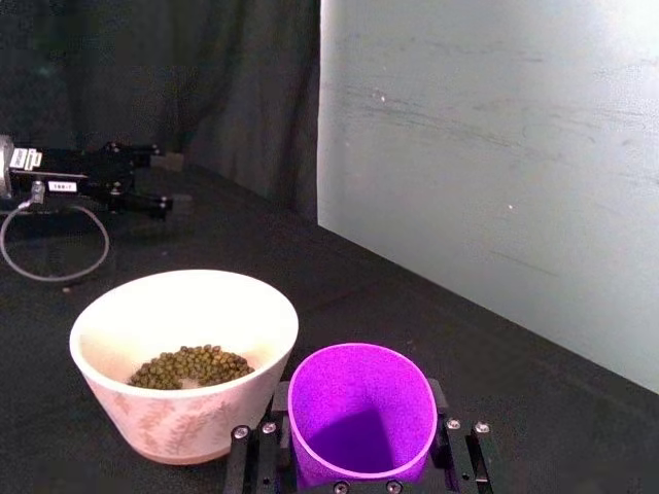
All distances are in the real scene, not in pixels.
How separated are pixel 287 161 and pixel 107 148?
21.92 inches

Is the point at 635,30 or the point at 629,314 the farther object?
the point at 629,314

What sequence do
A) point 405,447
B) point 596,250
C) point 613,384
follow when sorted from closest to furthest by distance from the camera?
point 405,447, point 613,384, point 596,250

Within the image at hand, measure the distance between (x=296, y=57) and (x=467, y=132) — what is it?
0.403 meters

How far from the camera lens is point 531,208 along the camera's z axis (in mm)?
679

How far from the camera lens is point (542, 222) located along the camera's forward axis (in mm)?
672

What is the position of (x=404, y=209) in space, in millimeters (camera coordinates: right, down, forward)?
(162, -82, 872)

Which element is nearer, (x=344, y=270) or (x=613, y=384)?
(x=613, y=384)

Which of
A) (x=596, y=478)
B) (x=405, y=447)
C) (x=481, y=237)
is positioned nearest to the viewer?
(x=405, y=447)

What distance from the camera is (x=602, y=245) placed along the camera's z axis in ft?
2.018

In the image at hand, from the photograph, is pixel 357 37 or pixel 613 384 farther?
pixel 357 37

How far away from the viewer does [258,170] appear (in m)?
0.978

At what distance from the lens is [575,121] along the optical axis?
23.86 inches

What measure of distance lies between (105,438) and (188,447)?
72 mm

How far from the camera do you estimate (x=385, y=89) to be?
84.2cm

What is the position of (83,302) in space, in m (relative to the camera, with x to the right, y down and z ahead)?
(-0.240, 0.054, 0.395)

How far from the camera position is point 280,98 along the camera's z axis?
911mm

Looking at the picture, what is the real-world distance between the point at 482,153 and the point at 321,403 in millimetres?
664

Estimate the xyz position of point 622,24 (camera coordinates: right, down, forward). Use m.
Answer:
(0.397, -0.302, 0.544)

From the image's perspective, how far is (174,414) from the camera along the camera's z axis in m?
0.204

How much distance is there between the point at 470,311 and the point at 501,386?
11.0 cm

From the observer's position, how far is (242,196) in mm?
733

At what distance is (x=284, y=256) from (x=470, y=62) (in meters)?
0.484
